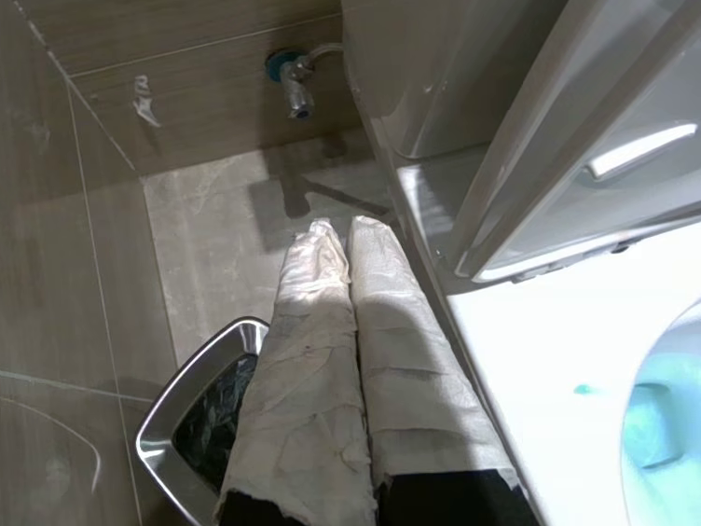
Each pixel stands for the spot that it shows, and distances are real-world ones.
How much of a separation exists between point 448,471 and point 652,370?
586mm

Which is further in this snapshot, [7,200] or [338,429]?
[7,200]

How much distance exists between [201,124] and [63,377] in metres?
0.46

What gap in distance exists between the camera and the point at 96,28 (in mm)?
565

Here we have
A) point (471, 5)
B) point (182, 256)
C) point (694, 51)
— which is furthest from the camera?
point (182, 256)

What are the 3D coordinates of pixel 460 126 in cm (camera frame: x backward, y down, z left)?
(-39.1, -8.6, -6.8)

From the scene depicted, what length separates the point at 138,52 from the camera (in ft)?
2.03

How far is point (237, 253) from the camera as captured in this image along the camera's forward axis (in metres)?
0.86

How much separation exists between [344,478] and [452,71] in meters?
0.29

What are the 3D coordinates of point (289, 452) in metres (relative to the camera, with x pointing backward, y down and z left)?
(-0.074, 0.024, 0.008)

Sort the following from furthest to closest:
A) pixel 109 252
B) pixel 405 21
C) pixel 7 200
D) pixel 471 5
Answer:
pixel 109 252 > pixel 7 200 > pixel 405 21 > pixel 471 5

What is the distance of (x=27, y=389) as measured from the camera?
351 millimetres

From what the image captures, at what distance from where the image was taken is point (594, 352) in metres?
0.43

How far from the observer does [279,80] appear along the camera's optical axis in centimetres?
72.7

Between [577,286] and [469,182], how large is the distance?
0.343ft

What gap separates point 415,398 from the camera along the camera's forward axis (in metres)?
0.08

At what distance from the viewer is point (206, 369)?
532mm

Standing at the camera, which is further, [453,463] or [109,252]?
[109,252]

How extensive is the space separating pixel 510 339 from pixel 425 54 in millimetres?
204

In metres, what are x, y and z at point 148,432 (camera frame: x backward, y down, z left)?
(-0.502, 0.146, 0.174)

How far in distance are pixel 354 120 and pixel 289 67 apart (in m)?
0.20

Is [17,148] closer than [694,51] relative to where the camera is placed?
No

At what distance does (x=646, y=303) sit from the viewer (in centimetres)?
44.2
